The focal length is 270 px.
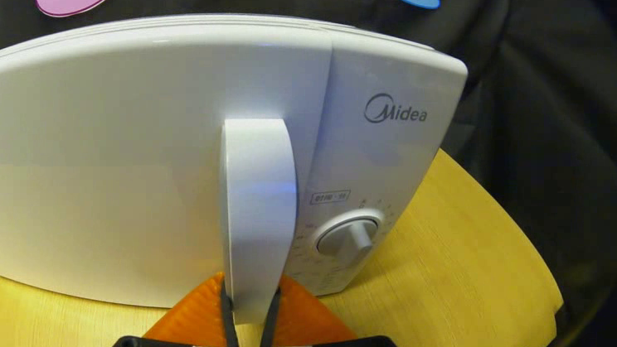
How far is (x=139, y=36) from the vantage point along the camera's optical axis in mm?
56

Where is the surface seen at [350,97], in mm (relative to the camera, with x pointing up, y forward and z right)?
(30, 90, 16)

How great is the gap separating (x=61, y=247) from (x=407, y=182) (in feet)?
0.668

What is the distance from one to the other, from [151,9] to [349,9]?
1.304ft

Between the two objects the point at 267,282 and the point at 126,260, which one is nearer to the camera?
the point at 267,282

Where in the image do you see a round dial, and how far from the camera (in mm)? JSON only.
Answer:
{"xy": [349, 237], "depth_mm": 138}

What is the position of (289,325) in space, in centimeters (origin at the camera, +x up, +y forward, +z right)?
(-6.9, 9.0, -0.4)

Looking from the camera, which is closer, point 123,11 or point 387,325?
point 387,325

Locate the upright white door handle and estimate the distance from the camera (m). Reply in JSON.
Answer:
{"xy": [258, 209], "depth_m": 0.075}

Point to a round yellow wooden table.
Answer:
(468, 276)

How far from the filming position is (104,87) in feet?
0.199

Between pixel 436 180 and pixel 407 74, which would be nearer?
pixel 407 74

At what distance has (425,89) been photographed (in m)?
0.097

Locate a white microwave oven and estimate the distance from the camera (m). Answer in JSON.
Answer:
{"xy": [111, 168], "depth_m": 0.080}

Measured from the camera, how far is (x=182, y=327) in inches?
3.02

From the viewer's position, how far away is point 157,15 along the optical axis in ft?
1.189

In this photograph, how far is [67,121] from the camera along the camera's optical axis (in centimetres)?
6.2

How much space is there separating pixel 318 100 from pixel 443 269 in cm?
30.4

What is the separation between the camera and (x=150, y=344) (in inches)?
2.26

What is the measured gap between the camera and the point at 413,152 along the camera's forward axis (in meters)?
0.119

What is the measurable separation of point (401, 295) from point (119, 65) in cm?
31.0
